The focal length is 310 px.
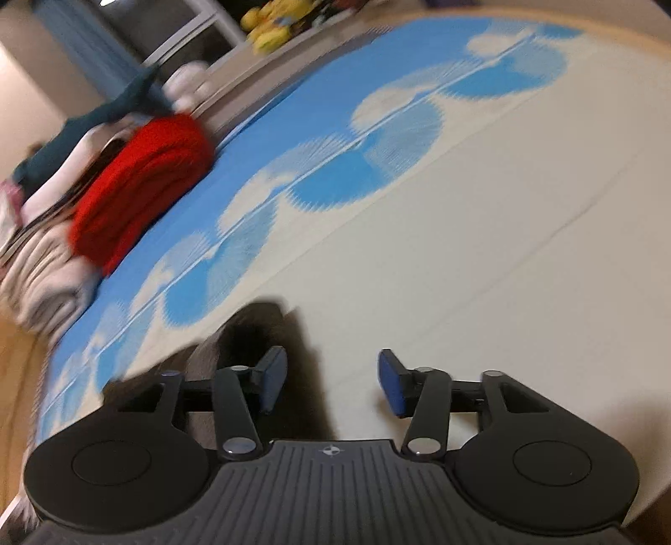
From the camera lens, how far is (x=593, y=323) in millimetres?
157

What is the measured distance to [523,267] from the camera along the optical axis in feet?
0.695

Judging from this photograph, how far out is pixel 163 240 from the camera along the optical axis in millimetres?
728

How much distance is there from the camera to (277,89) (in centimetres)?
105.2

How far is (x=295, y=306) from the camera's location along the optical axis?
32.5 centimetres

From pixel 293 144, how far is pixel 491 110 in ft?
1.297

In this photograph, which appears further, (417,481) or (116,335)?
(116,335)

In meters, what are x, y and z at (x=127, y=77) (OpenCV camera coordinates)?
(-1.228, -1.219, 1.271)

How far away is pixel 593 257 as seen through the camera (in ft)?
0.583

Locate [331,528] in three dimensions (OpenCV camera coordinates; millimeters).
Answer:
(0, 37, 37)

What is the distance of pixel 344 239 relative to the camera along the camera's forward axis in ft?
1.128

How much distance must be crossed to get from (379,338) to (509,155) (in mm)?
238

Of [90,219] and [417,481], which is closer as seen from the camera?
[417,481]

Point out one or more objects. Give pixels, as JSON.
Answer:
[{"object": "pants", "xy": [260, 331]}]

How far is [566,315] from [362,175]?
30.4cm

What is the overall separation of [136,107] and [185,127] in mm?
209

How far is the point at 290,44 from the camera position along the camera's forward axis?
1.033 m

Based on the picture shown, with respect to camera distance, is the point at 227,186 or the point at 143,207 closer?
the point at 227,186
